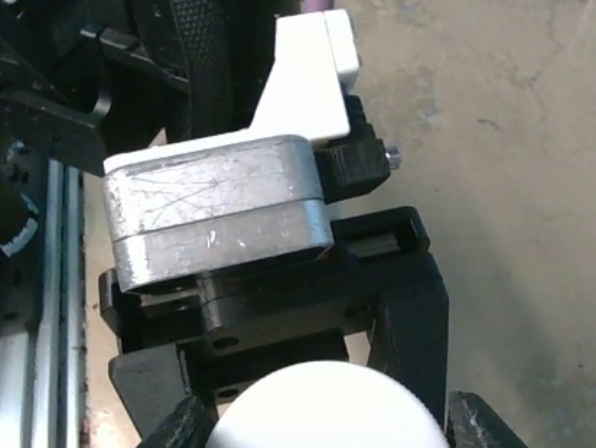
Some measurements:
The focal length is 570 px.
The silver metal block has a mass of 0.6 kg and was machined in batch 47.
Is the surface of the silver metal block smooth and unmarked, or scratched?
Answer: Scratched
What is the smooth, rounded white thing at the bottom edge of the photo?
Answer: It is a white dome-shaped object, but exactly what it is can't be told from the photo.
Is the spot at pixel (218, 109) set back farther from the camera than the spot at (328, 444)?
Answer: yes
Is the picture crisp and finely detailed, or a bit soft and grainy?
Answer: A bit soft and grainy
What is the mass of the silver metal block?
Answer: The silver metal block has a mass of 0.6 kg.
